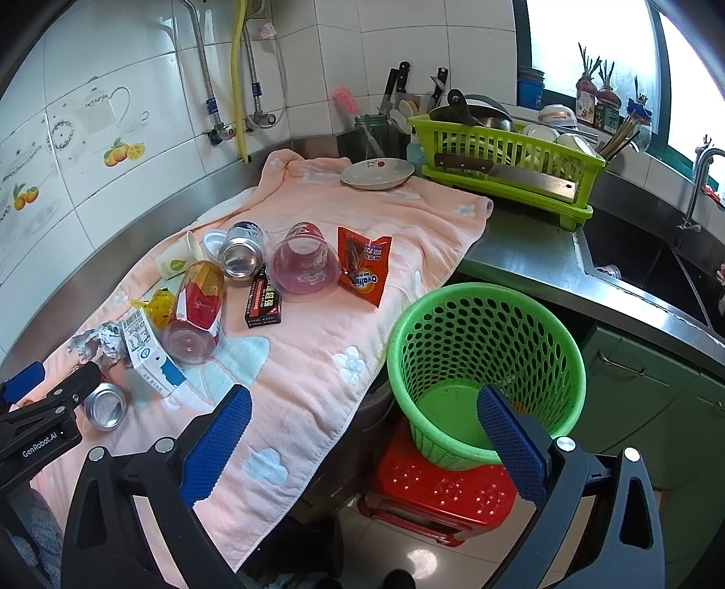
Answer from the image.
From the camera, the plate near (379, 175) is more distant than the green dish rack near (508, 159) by 7.9 inches.
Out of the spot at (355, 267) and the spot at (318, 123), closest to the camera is the spot at (355, 267).
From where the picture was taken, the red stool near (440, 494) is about 15.9 inches away.
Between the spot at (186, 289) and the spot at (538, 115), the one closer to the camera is the spot at (186, 289).
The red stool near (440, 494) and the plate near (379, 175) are 28.3 inches apart.
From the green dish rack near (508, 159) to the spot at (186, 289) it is 23.7 inches.
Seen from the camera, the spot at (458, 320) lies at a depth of 17.1 inches.
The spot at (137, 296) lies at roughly 16.0 inches from the camera.
